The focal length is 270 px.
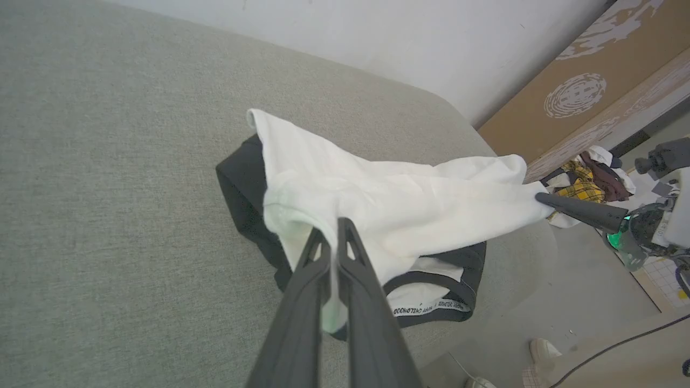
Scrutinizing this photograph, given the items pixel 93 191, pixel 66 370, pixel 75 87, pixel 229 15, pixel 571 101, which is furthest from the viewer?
pixel 571 101

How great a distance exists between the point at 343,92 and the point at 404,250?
29.3 centimetres

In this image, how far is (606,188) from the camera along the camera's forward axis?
1.167 metres

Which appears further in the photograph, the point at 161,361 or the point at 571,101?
the point at 571,101

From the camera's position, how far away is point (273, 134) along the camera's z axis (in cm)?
16.9

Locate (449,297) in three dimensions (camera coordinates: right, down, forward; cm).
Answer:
(11.6, 11.8, 28.7)

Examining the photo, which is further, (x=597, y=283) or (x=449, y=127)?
(x=597, y=283)

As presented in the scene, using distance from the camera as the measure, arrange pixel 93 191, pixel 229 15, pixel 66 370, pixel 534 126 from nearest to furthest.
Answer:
pixel 66 370, pixel 93 191, pixel 229 15, pixel 534 126

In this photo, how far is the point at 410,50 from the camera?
0.728 meters

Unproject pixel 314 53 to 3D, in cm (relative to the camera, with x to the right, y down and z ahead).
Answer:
(-6.8, -32.5, 63.6)

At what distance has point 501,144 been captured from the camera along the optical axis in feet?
3.480

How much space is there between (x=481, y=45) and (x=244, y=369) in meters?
0.973

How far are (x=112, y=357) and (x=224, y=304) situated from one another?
6.4 cm

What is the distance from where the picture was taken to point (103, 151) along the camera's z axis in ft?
0.626

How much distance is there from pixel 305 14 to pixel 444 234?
1.798 feet

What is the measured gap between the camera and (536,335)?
87.7 cm

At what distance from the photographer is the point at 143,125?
0.217 metres

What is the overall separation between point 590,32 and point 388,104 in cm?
78.3

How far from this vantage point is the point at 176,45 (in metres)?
0.304

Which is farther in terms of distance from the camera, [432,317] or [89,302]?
[432,317]

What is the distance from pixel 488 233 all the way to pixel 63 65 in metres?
0.417

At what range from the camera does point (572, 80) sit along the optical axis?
2.652 ft

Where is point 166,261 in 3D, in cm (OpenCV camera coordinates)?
(-11.7, 4.9, 17.5)
